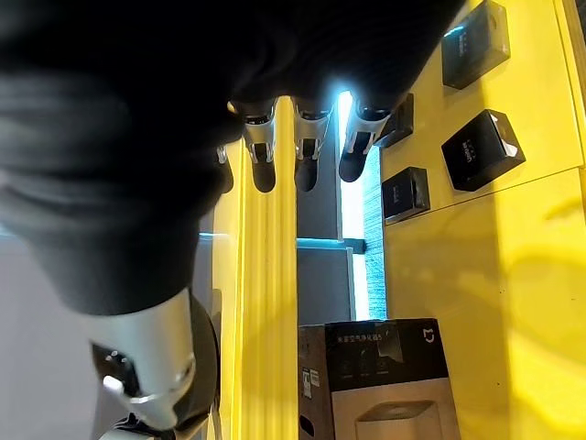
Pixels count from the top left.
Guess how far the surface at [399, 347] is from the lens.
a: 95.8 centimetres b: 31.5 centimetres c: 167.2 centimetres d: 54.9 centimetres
d
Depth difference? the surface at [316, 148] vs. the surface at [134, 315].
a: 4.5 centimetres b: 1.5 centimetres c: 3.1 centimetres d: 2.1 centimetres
a
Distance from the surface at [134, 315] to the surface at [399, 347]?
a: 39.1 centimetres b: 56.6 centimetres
b
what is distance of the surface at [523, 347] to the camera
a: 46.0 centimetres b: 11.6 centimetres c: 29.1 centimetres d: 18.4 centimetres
a
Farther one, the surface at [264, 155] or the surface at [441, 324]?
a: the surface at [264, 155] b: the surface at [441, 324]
b
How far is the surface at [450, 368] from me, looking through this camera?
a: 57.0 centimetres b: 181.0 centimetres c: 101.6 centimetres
a
